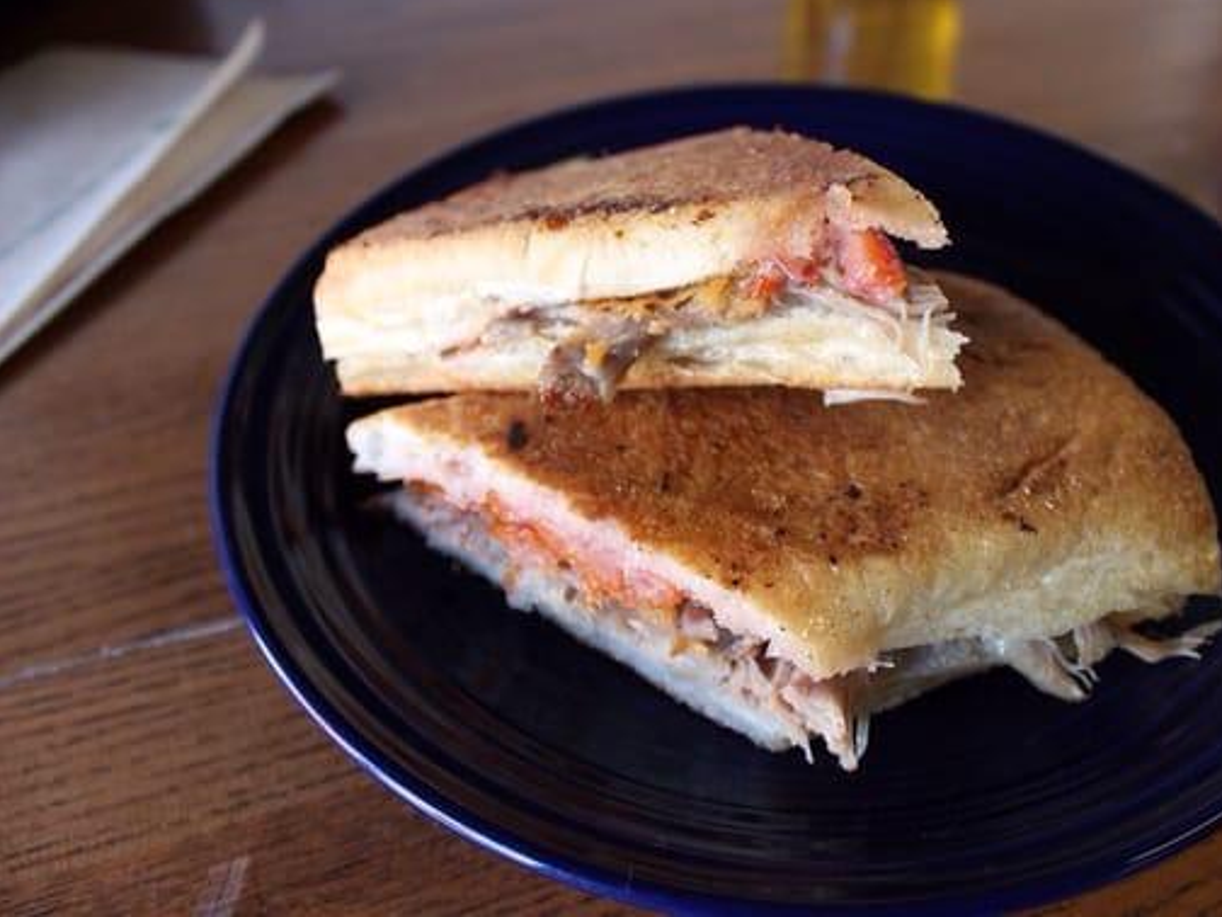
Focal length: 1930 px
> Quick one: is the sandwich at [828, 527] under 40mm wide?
No.
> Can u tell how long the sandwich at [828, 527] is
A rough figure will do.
Approx. 160mm.
